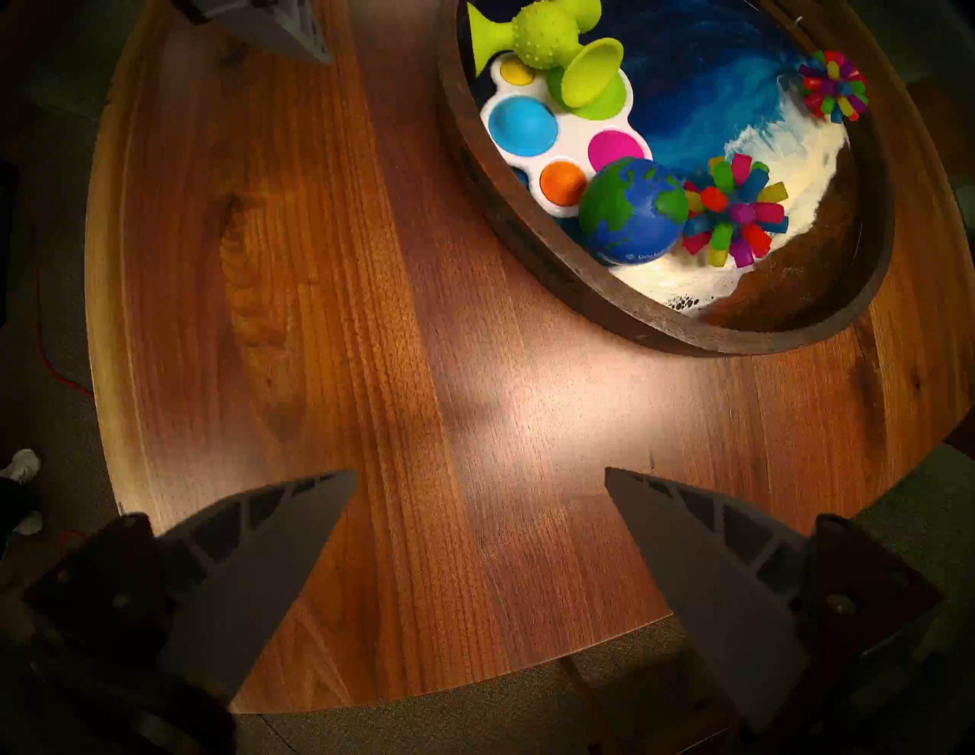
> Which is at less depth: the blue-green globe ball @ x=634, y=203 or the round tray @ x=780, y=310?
the blue-green globe ball
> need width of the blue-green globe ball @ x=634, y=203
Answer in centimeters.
approx. 6.0 centimeters
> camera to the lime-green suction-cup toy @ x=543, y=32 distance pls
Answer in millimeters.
approx. 200 millimeters
